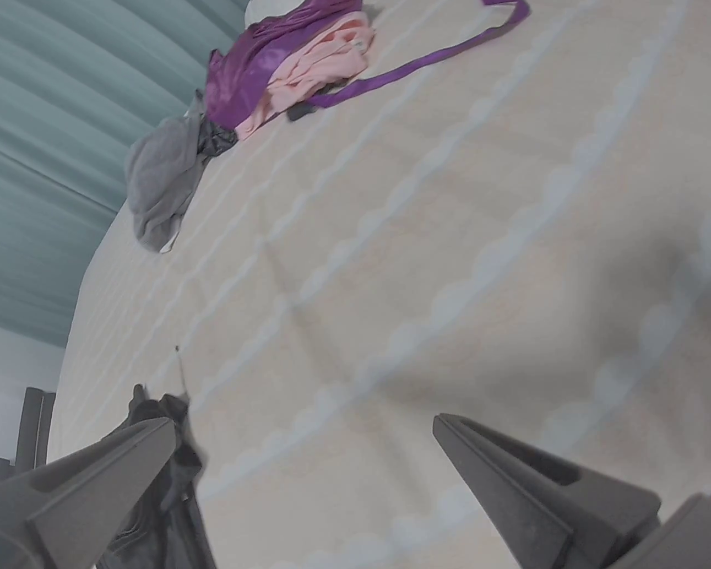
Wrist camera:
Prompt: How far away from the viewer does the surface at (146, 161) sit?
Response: 14.7 in

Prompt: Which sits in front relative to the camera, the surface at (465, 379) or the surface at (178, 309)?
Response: The surface at (465, 379)

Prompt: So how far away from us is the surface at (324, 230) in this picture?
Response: 8.3 in

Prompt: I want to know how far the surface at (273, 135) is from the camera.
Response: 12.8 in

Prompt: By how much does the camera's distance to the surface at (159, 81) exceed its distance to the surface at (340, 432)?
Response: 32.9 in

